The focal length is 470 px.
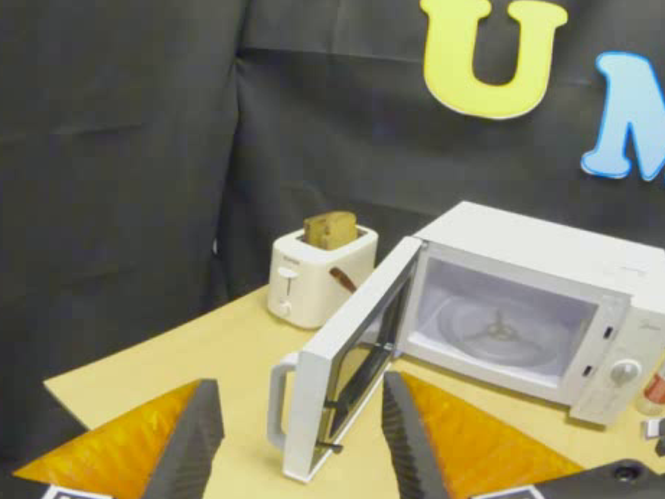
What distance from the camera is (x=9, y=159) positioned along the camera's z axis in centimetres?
74.6

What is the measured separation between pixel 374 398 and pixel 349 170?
0.699 meters

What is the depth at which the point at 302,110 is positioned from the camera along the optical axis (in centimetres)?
118.2

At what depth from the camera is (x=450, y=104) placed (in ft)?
3.431

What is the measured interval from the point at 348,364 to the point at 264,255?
0.876 metres

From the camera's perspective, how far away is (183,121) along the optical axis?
1.077 metres

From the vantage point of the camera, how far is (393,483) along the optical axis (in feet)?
1.775

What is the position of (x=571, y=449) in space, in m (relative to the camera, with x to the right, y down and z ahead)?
(0.374, 0.372, 0.592)

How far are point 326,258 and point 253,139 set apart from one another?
0.592 meters

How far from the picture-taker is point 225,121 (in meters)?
1.190

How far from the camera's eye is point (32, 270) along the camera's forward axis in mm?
860

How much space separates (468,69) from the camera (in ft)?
3.275

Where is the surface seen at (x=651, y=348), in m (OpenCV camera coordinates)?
(0.470, 0.187, 0.552)

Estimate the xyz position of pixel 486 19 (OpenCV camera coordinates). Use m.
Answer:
(0.389, -0.616, 0.943)

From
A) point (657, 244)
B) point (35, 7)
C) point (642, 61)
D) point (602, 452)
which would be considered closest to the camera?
point (602, 452)

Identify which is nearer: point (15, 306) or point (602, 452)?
point (602, 452)

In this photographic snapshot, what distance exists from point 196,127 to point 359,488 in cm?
100.5

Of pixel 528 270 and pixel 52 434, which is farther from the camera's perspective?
pixel 52 434

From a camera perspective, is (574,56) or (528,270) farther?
(574,56)

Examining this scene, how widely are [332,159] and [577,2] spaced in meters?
0.795

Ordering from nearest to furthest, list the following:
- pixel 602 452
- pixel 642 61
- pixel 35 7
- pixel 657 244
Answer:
pixel 602 452 → pixel 35 7 → pixel 642 61 → pixel 657 244

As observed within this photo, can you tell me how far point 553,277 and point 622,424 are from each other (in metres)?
0.366

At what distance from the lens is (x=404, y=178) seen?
114.8 centimetres
